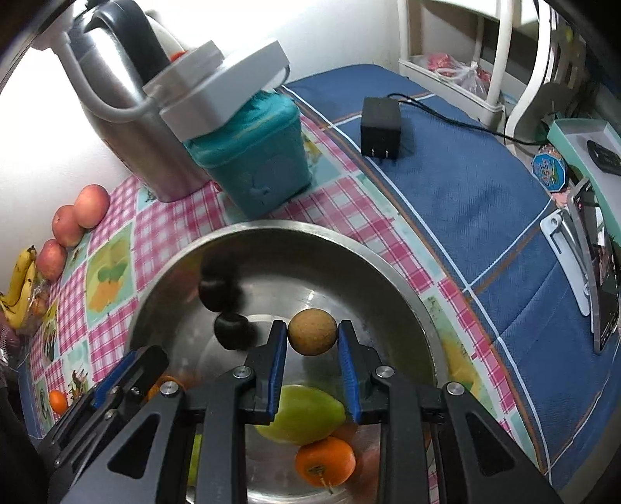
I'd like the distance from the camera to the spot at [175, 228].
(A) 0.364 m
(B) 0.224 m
(B)
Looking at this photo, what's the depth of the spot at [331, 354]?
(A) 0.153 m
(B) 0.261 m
(A)
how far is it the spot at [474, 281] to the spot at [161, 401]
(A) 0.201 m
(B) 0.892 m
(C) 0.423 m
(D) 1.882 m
(A)
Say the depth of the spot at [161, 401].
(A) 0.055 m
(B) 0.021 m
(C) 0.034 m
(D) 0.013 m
(A)
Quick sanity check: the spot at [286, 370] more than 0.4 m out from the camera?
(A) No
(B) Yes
(A)
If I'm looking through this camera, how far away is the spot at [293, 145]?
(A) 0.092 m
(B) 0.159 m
(B)
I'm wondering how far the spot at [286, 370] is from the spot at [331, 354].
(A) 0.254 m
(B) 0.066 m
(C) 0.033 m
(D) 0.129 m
(C)
